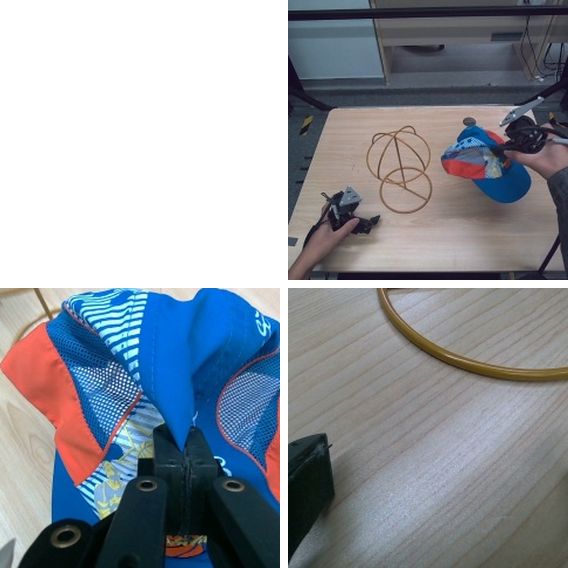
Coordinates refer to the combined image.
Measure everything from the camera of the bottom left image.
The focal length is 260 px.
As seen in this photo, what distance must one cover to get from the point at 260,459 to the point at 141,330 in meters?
0.092

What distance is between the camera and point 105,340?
10.7 centimetres

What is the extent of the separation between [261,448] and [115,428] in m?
0.080

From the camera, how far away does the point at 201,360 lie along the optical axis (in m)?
0.115

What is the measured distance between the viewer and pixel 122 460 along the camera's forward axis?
135 millimetres

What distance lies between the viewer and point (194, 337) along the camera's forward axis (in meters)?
0.121

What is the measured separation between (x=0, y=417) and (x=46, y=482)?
0.108m

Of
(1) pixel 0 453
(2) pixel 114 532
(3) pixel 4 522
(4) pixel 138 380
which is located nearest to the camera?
(2) pixel 114 532

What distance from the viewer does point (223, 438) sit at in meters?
0.134

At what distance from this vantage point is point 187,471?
0.082 m

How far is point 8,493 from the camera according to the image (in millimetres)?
306

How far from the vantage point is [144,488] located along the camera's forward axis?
71 millimetres

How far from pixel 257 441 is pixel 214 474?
0.071 meters

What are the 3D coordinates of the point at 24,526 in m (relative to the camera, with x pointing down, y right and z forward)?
(0.110, -0.129, 0.293)

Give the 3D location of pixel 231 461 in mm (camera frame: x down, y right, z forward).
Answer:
(17, 48, 131)

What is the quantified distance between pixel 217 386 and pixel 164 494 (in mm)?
83

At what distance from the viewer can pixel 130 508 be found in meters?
0.062

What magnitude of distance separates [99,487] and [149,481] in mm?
74

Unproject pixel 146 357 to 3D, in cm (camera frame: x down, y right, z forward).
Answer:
(-2.8, 0.3, 10.2)

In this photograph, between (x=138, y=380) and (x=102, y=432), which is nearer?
(x=138, y=380)

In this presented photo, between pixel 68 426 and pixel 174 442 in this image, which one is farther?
pixel 68 426

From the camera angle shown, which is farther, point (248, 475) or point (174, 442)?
point (248, 475)

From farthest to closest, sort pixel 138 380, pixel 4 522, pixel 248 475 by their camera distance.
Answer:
pixel 4 522, pixel 248 475, pixel 138 380
